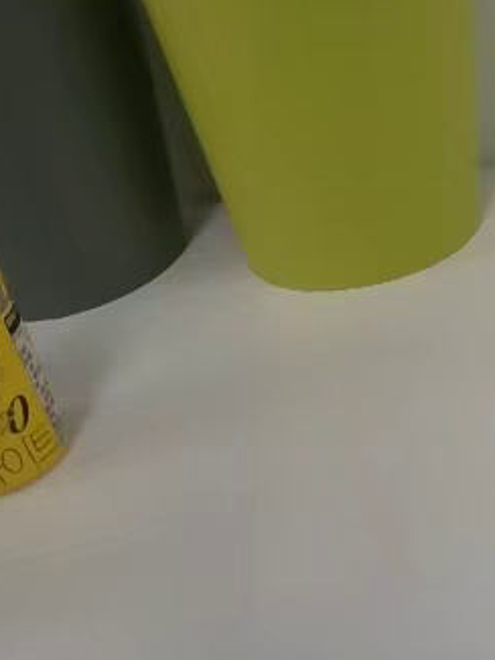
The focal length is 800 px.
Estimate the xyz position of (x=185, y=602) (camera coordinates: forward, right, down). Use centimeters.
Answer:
(29.4, -2.3, 10.0)

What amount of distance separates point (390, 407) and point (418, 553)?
9.0cm

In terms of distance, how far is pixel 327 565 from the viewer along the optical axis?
290mm

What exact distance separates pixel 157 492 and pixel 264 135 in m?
0.197

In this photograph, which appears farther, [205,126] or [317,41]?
[205,126]

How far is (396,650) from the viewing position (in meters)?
0.251

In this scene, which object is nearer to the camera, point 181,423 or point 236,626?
point 236,626

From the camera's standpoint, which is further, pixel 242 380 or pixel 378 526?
pixel 242 380

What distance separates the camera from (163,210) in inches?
21.93

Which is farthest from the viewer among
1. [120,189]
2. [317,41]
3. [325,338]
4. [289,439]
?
[120,189]

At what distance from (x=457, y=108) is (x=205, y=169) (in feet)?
0.863

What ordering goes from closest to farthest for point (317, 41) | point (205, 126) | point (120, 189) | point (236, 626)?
1. point (236, 626)
2. point (317, 41)
3. point (205, 126)
4. point (120, 189)

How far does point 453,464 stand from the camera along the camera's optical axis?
1.045 ft

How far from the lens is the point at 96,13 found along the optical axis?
0.470 metres

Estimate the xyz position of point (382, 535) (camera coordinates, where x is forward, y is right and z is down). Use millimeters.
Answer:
(295, 50, 76)

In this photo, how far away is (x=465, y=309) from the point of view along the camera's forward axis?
415mm

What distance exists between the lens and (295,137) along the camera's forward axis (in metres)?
0.421

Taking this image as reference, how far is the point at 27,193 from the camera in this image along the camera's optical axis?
19.29 inches

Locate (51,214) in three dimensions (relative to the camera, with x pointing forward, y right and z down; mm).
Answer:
(500, -122, -72)

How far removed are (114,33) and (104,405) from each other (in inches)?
9.02

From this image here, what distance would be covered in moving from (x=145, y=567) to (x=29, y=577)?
0.051 metres

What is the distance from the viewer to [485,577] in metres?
0.267

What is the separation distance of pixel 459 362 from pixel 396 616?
0.487ft
